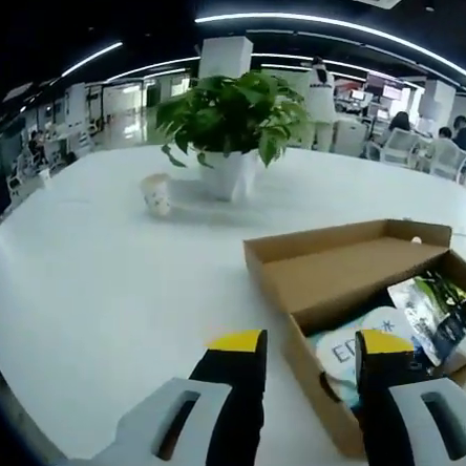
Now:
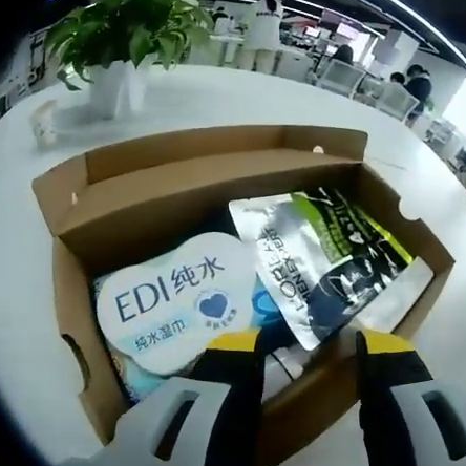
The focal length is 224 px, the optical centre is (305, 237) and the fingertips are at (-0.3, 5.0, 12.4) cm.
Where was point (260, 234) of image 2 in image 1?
[405, 305]
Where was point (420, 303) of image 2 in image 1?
out of view
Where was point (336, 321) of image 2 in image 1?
[446, 351]
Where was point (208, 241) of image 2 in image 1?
[381, 311]
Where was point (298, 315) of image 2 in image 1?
[429, 349]
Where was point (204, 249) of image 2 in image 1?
[381, 316]
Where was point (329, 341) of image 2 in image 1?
[442, 363]
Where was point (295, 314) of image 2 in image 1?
[428, 348]
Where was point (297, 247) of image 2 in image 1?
[423, 311]
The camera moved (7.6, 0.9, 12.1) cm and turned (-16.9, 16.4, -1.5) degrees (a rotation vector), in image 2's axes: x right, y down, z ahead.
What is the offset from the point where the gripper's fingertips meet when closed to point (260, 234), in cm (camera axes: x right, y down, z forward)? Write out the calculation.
Same point in image 1: (405, 305)
Lens distortion: too large to triangulate
Depth ≈ 15.7 cm
Right of the camera = (x - centre x) · depth / focal length = (260 - 305) · 15.7 / 224 = -3.2 cm
Down from the camera = (y - centre y) · depth / focal length = (234 - 237) · 15.7 / 224 = -0.2 cm
From the fingertips = (right, down, depth) - fingertips = (-3.2, -0.2, 15.7) - (-0.3, 5.0, 12.4) = (-2.9, -5.2, 3.3) cm
Would closing now pinch that exact spot? no
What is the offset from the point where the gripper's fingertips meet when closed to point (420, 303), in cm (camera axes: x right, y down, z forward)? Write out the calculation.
Same point in image 1: out of view, so can't triangulate
Depth ≈ 16.3 cm
Right of the camera ≈ 9.6 cm
Down from the camera ≈ 5.6 cm
From the fingertips = (right, down, depth) - fingertips = (9.6, 5.6, 16.3) - (-0.3, 5.0, 12.4) = (9.9, 0.6, 3.9) cm
Would closing now pinch that exact spot? no
